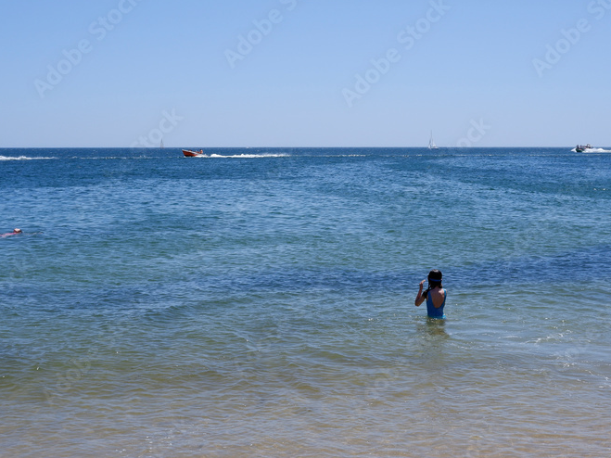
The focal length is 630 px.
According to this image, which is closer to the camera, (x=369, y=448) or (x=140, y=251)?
(x=369, y=448)

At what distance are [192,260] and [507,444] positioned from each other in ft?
44.6

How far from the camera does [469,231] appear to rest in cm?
2411

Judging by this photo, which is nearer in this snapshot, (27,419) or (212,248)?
(27,419)

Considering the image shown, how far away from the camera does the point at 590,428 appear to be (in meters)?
6.78

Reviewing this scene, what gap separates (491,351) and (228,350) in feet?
13.5

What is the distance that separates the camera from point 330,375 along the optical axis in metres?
8.79

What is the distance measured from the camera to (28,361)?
9.82 metres

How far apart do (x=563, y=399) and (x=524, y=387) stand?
1.83 ft

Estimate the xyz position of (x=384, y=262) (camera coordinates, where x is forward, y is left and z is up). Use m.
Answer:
(18.03, -2.28, -0.97)

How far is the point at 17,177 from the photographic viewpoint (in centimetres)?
6768

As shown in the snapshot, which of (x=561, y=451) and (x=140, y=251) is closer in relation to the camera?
(x=561, y=451)

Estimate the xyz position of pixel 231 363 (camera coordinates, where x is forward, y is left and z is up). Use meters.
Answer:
(9.46, 1.09, -1.99)

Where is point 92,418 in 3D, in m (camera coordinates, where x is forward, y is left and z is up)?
(7.55, 2.48, -2.21)

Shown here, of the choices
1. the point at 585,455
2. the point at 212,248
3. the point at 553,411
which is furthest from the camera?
the point at 212,248

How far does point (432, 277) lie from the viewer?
1149 cm

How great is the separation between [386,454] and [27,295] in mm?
10800

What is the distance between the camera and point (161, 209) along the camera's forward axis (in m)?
33.5

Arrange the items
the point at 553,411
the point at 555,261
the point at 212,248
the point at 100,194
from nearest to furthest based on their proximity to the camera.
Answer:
the point at 553,411 → the point at 555,261 → the point at 212,248 → the point at 100,194

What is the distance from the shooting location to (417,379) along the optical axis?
856 centimetres

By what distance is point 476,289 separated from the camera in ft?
46.6

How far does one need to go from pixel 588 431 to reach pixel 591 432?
0.11 feet

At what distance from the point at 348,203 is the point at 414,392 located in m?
28.8
